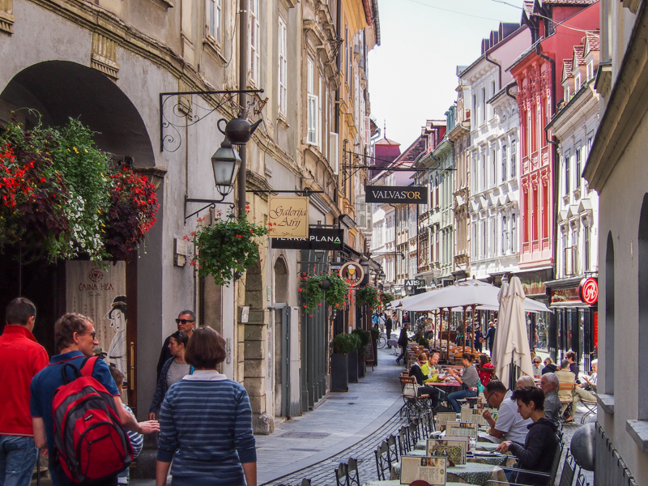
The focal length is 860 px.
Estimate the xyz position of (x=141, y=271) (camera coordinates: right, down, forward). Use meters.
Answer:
(-2.06, 0.32, 9.66)

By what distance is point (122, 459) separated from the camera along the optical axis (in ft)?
16.2

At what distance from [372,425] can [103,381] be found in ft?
38.6

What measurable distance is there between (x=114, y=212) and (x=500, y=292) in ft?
32.3

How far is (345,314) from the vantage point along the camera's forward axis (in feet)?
103

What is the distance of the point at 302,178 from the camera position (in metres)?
20.0

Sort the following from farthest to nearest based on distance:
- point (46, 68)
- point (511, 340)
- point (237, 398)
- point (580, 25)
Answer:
point (580, 25)
point (511, 340)
point (46, 68)
point (237, 398)

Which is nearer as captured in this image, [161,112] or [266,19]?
[161,112]

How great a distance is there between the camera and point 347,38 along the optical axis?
34.5 m

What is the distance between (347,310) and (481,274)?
21014mm

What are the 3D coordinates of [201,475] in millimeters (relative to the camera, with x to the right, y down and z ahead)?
(-704, 1330, 4922)

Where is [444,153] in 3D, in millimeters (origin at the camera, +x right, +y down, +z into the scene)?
(8700, -6474, 62094)

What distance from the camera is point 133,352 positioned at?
31.8 ft

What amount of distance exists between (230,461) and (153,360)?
489cm

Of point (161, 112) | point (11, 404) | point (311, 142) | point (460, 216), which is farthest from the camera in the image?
point (460, 216)

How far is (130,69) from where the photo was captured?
907 cm

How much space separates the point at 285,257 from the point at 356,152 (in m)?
24.9

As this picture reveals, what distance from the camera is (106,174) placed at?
7.86 meters

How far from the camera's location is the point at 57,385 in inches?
202

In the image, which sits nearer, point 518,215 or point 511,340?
point 511,340

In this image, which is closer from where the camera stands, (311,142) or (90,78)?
(90,78)

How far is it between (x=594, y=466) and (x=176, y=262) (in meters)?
5.35

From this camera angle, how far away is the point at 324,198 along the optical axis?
950 inches
